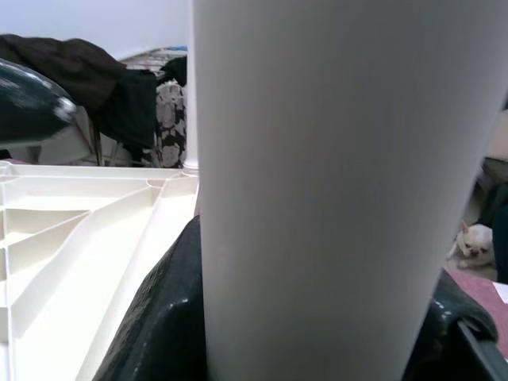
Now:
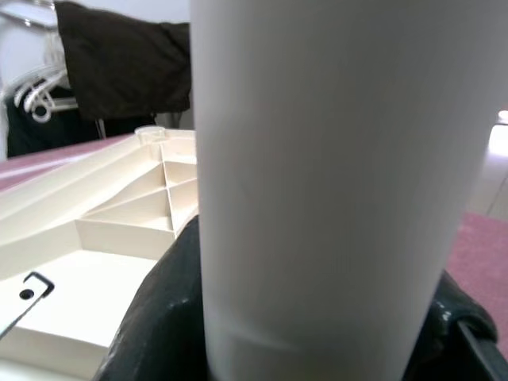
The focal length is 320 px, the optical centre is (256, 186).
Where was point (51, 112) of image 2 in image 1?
out of view
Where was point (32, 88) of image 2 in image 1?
out of view
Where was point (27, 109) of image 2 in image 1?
out of view
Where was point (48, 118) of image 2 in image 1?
out of view
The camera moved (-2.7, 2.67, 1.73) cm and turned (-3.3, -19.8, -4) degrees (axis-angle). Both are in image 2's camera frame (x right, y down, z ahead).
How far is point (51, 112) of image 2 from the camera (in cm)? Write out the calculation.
Same point in image 1: out of view, so can't triangulate
Depth by eye ≈ 76.9 cm
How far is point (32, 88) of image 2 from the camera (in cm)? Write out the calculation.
Same point in image 1: out of view, so can't triangulate
Depth by eye ≈ 75.2 cm
